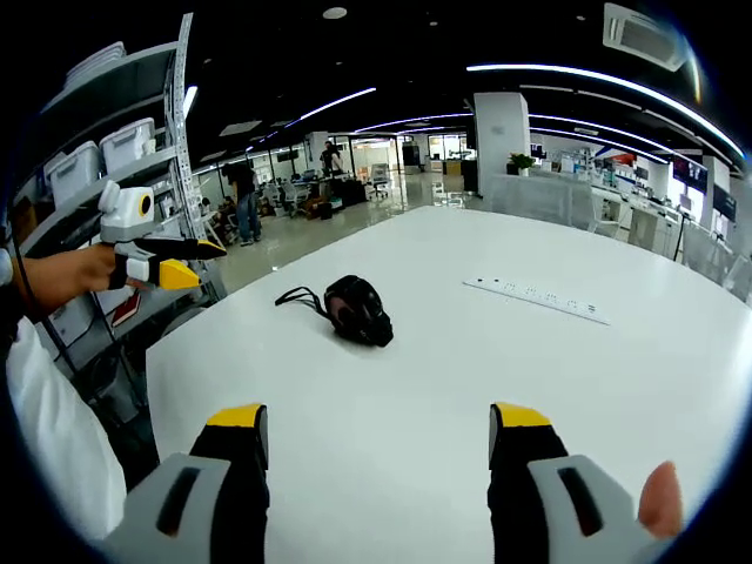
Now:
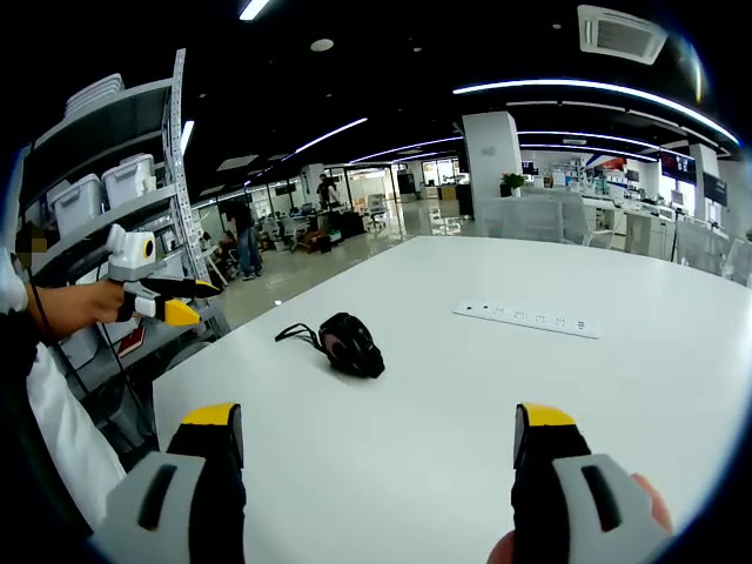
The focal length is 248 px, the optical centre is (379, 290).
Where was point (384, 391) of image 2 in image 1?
[393, 363]
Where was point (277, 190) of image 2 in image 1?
[279, 157]
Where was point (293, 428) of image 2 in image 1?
[294, 399]
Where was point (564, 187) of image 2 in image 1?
[572, 174]
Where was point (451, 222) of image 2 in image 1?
[454, 197]
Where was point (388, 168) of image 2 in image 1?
[393, 139]
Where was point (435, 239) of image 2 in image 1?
[441, 210]
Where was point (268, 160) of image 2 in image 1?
[271, 126]
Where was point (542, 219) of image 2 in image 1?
[548, 201]
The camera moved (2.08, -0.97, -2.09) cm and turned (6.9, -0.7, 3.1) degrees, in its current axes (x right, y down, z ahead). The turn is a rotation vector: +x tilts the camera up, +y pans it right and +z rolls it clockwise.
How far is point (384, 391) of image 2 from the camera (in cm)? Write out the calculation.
Same point in image 1: (393, 363)
Lens distortion: small
With the camera's turn undone = (393, 363) rotated by (-6.9, 0.7, -3.1) degrees = (402, 396)
Parallax in x = 402 - 384 = 18 px
Pixels from centre = 402 - 379 = 23 px
Depth = (focal length * move right - pixels from centre * move ahead) / parallax = (248 * 2.08 - 23 * (-2.09)) / 18 = (515.84 - (-48.07)) / 18 = 563.91 / 18 = 31.3 cm
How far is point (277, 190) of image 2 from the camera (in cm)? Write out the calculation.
Same point in image 1: (279, 157)
Lens distortion: too large to triangulate
Depth ≈ 562.3 cm
